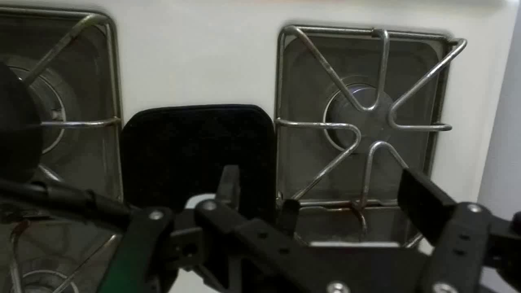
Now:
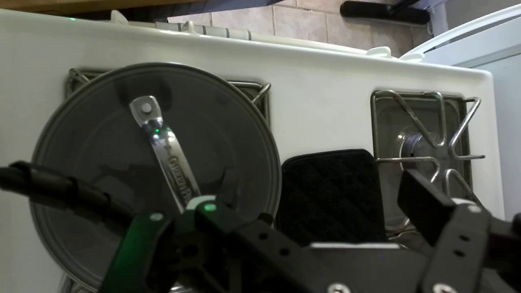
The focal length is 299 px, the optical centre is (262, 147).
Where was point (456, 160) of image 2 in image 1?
[397, 130]
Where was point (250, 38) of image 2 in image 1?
out of view
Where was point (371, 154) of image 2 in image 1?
[267, 112]
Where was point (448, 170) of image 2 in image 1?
[376, 143]
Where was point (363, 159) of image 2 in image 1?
[249, 119]
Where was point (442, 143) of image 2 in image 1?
[373, 106]
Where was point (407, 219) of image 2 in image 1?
[315, 193]
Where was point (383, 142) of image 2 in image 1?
[296, 96]
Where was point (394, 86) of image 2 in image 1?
[322, 19]
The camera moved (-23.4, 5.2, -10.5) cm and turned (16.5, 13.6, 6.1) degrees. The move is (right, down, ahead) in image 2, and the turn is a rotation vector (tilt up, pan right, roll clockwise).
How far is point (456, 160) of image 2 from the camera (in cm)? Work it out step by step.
In image 1: (397, 130)
Lens distortion: small
Without the rotation = (397, 130) rotated by (-16.5, -13.6, -6.1) degrees = (322, 206)
Parallax in x = 322 - 456 = -134 px
Pixels from centre = 322 - 262 = 60 px
Depth = (focal length · move right - pixels from centre · move ahead) / parallax = (299 · (-23.4) - 60 · (-10.5)) / (-134) = (-6996.6 - (-630)) / (-134) = -6366.6 / (-134) = 47.5 cm
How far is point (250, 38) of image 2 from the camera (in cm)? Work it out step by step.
In image 1: out of view, so can't triangulate
Depth by eye ≈ 39.4 cm
